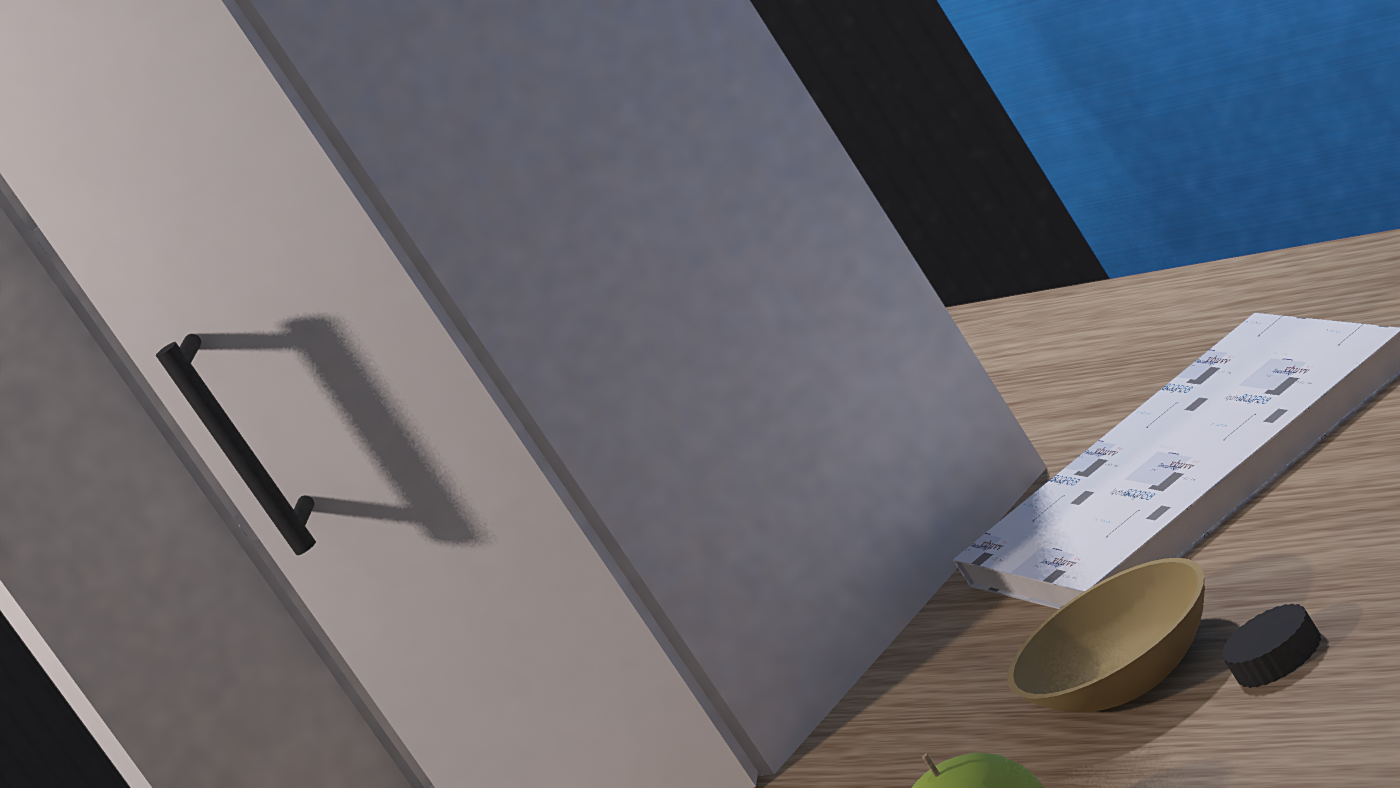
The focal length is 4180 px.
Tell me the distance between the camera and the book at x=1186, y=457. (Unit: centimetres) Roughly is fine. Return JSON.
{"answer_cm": 194}
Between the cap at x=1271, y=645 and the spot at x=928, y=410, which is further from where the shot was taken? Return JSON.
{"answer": "spot at x=928, y=410"}
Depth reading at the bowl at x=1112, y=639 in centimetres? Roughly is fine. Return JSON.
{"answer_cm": 184}
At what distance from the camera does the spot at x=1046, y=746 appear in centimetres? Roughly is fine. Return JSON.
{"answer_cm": 180}
